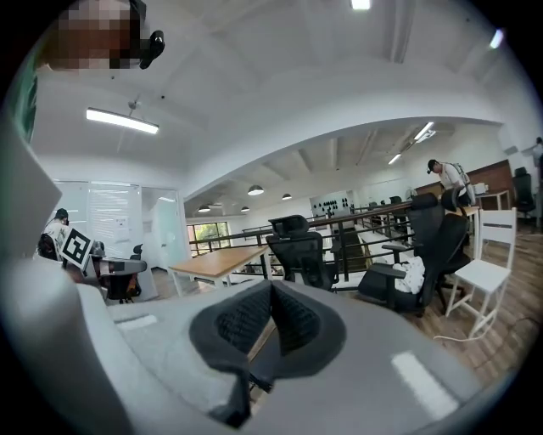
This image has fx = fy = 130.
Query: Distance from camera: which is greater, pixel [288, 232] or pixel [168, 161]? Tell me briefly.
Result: Pixel [168, 161].
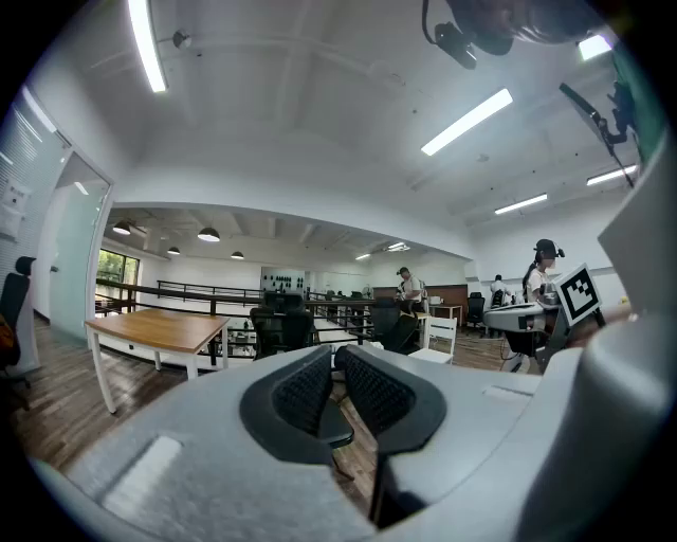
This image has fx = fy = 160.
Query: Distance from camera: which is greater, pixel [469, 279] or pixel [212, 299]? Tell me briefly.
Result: Pixel [469, 279].
